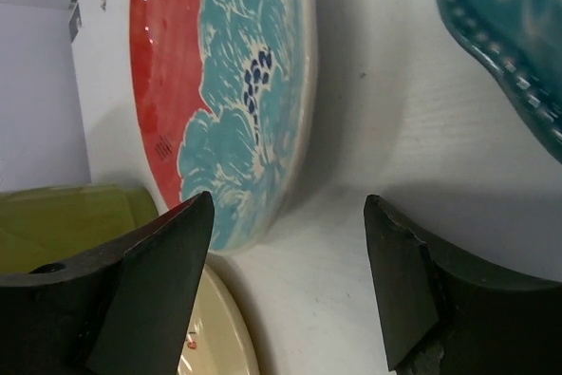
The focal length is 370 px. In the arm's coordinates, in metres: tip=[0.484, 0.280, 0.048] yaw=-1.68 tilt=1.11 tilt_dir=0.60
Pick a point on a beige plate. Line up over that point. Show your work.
Beige plate: at (218, 356)
Where the gripper would land: (336, 196)
Gap right in the picture ≈ -0.126 m
Gap up in the picture ≈ -0.151 m
Picture right, in the arm's axes = (cos(yaw), sin(yaw)) = (cos(-1.68), sin(-1.68)) = (-0.109, -0.994)
Picture up, in the arm's axes = (-sin(yaw), cos(yaw)) = (0.994, -0.109)
Move = gap right × picture right + gap up × picture up = -0.126 × (-0.109, -0.994) + (-0.151) × (0.994, -0.109) = (-0.136, 0.142) m
Goal = tip + move = (0.484, 0.280) + (-0.136, 0.142) = (0.348, 0.422) m
Distance to move = √((-0.136)² + 0.142²) = 0.197 m
Lined up before moving (within 0.02 m)? 0.197 ≥ 0.02, so no
